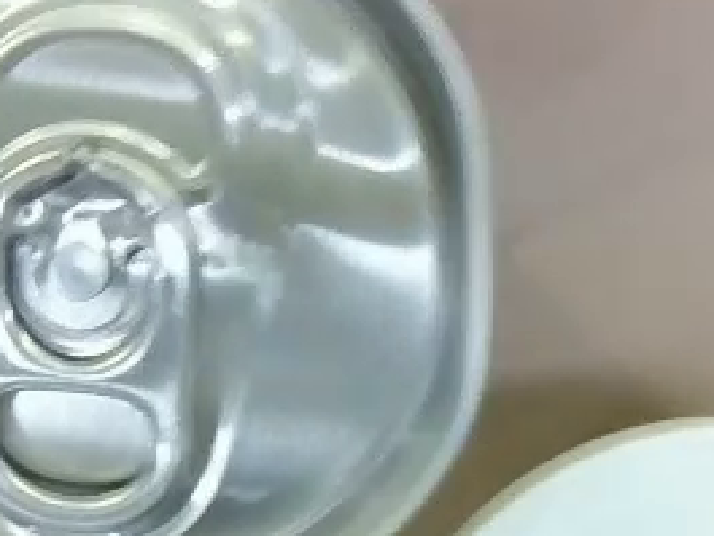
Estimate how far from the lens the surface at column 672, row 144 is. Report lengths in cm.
The distance between the lens and the surface at column 672, row 144 is 17 cm.

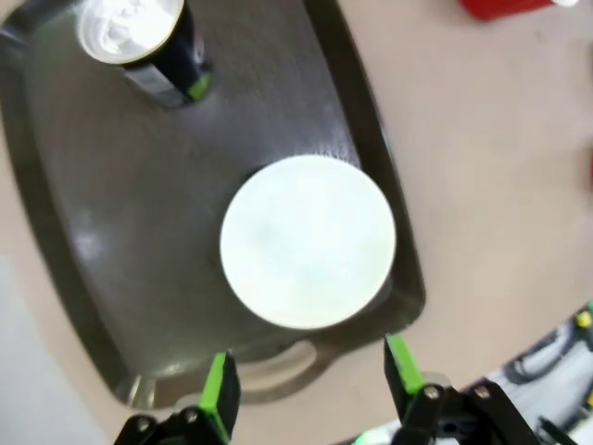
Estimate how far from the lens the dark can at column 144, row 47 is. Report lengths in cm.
The distance between the lens and the dark can at column 144, row 47 is 12 cm.

